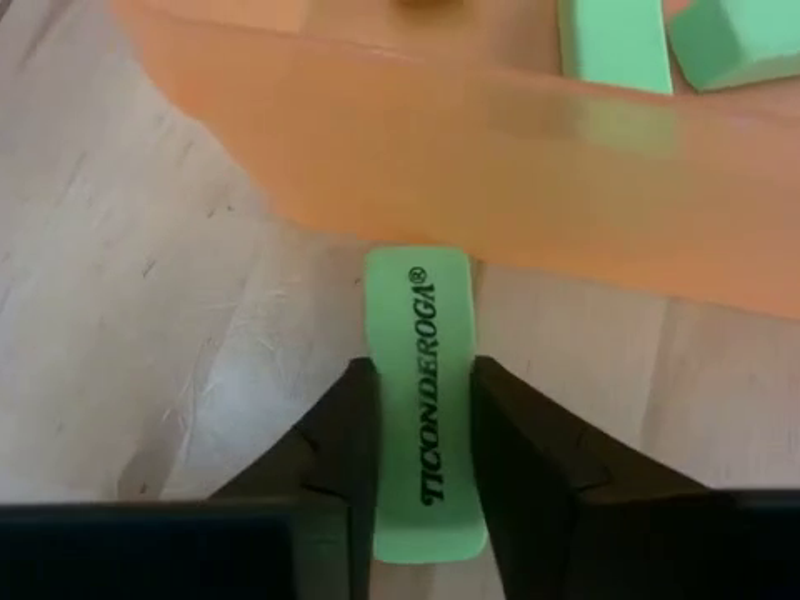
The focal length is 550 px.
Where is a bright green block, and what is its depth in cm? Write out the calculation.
Location: (419, 325)
Opposite edges: (419, 247), (431, 562)
Apparent span = sqrt((431 - 419)^2 + (562 - 247)^2) = 315 px
Actual span ≈ 5.6 cm
Depth = focal length * actual span / apparent span = 550 * 5.6 / 315 = 9.8 cm
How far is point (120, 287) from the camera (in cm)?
11.1
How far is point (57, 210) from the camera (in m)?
0.115
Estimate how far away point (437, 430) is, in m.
0.096
